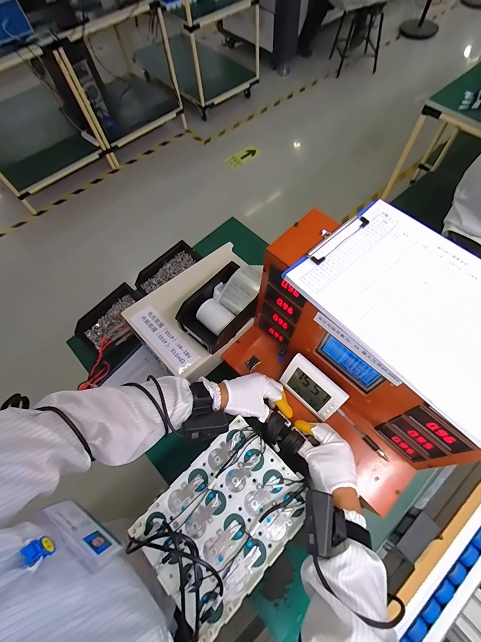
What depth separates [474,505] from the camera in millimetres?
514

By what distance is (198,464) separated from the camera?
0.461 meters

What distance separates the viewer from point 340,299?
1.257 feet

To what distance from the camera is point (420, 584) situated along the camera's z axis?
1.560 feet

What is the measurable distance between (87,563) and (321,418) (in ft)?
1.277

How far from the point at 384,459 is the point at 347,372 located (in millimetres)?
172

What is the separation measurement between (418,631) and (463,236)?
43.71 inches

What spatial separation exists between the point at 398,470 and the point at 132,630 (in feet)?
1.416

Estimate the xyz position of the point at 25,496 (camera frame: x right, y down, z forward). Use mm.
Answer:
(-204, 167, 268)

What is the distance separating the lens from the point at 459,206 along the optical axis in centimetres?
101.1

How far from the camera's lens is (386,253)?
41.1 cm

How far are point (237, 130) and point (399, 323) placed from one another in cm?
251.4

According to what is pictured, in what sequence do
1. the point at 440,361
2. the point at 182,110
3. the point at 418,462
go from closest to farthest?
the point at 440,361
the point at 418,462
the point at 182,110

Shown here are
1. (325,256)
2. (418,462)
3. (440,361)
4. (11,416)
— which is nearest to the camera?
(11,416)

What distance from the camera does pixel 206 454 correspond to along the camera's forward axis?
1.530 ft

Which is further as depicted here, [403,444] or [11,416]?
[403,444]

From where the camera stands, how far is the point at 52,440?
1.012ft

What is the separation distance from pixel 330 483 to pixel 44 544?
13.67 inches

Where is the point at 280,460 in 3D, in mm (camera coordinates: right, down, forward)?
(65, 227, 460)

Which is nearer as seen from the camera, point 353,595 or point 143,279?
point 353,595

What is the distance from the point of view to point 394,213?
0.438m

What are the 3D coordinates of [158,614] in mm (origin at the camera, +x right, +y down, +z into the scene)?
(-103, 367, 353)

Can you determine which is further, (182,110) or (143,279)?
(182,110)
